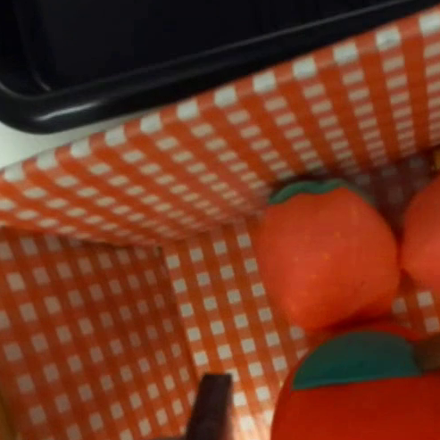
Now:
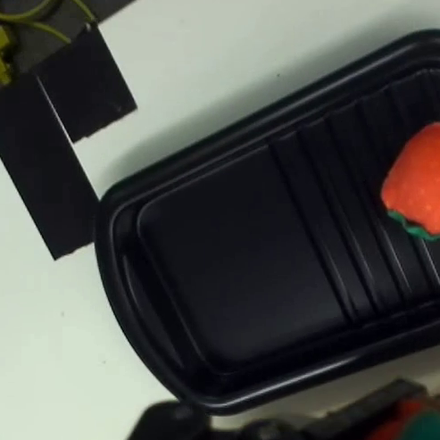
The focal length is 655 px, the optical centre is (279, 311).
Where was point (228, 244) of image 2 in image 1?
out of view
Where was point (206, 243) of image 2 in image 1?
out of view
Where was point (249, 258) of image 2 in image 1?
out of view
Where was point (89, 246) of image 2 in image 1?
out of view
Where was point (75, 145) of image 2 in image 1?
out of view
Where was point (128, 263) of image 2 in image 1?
out of view
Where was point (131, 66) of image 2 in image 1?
out of view
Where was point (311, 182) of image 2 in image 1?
out of view
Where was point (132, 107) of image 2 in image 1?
out of view
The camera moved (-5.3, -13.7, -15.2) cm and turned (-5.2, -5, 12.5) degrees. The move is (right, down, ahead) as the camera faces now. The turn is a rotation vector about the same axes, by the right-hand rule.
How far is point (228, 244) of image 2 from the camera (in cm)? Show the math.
Same point in image 1: out of view, so can't triangulate
Depth by eye ≈ 39.2 cm
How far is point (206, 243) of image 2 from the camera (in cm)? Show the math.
Same point in image 1: out of view, so can't triangulate
Depth by eye ≈ 39.5 cm
